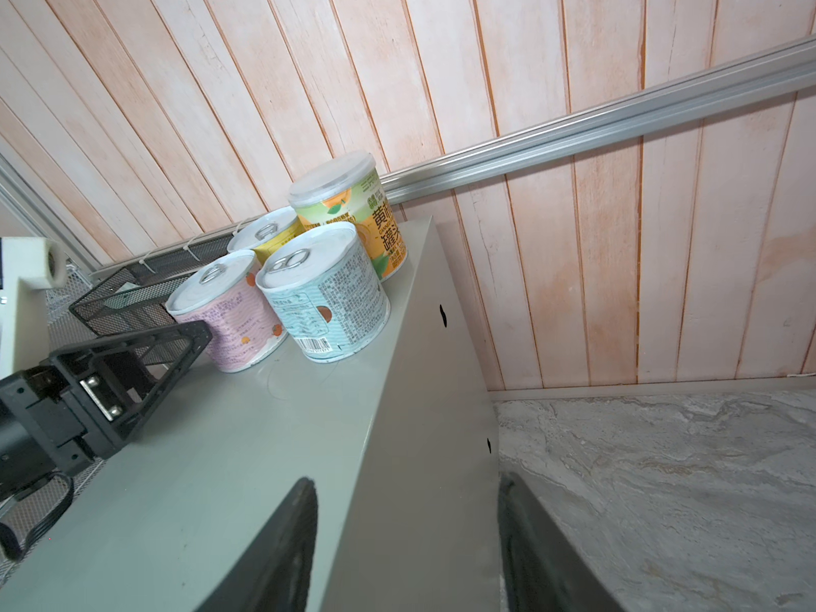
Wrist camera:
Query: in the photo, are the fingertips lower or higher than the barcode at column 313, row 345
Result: lower
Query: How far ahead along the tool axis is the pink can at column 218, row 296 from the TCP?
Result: around 15.7 centimetres
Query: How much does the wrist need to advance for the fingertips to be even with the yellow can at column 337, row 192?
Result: around 19.4 centimetres
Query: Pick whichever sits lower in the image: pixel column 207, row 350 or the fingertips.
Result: the fingertips
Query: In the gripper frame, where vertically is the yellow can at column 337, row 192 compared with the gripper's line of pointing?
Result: up: 4.1 centimetres
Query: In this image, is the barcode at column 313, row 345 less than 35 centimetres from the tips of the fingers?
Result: yes
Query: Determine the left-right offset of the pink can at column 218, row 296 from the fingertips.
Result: left: 12.6 centimetres
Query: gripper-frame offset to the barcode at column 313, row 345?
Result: left: 5.7 centimetres, down: 4.3 centimetres, forward: 13.4 centimetres
